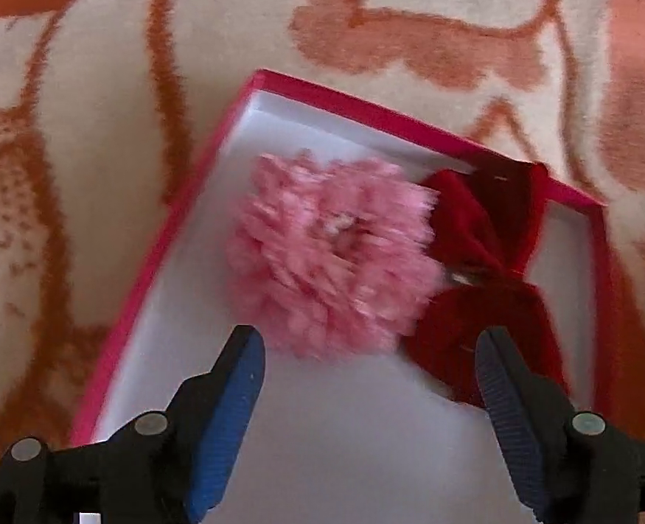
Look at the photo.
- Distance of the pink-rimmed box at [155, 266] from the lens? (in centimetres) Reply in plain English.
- The picture puts the pink-rimmed box at [155, 266] at a depth of 16.8 cm.
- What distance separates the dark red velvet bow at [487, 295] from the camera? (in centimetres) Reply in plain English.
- The distance between the camera and the dark red velvet bow at [487, 295] comes out to 19.7 cm.
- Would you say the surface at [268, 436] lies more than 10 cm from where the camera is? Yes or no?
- Yes
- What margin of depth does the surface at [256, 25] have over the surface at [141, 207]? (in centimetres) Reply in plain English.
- With the surface at [141, 207] set to zero depth, the surface at [256, 25] sits at 5.4 cm.
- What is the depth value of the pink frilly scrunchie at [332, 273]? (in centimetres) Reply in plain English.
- The pink frilly scrunchie at [332, 273] sits 16.8 cm from the camera.
